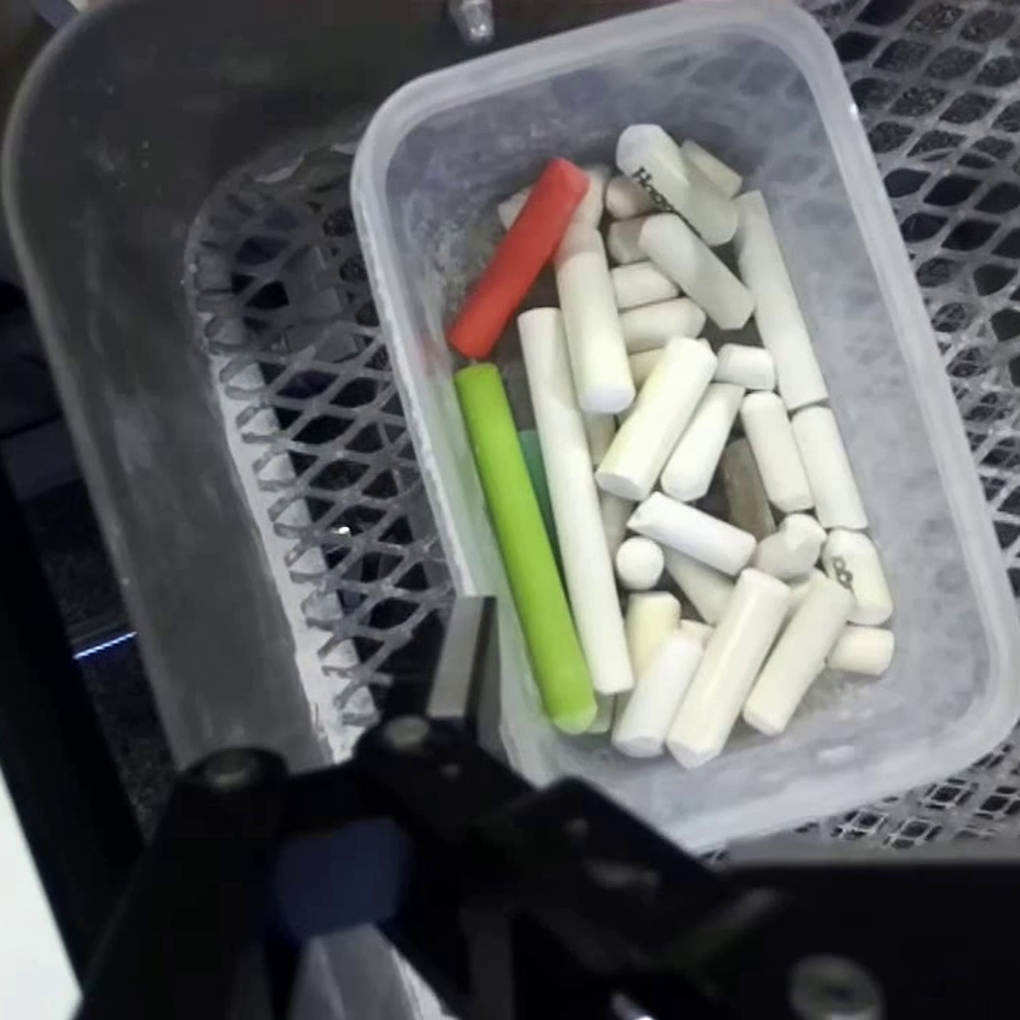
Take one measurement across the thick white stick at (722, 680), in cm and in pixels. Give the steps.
True size ≈ 4.1 cm
Edge pixels: (684, 763), (772, 576)
Size in pixels = √((772 - 684)² + (763 - 576)²) = 207 px
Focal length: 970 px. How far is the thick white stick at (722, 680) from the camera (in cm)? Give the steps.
Distance from the camera = focal length × true size / size in pixels = 970 × 4.1 / 207 = 19.2 cm
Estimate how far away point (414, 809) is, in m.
0.101
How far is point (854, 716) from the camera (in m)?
0.191
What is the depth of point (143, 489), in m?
0.161
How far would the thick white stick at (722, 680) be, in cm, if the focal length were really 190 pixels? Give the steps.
Distance from the camera = focal length × true size / size in pixels = 190 × 4.1 / 207 = 3.8 cm
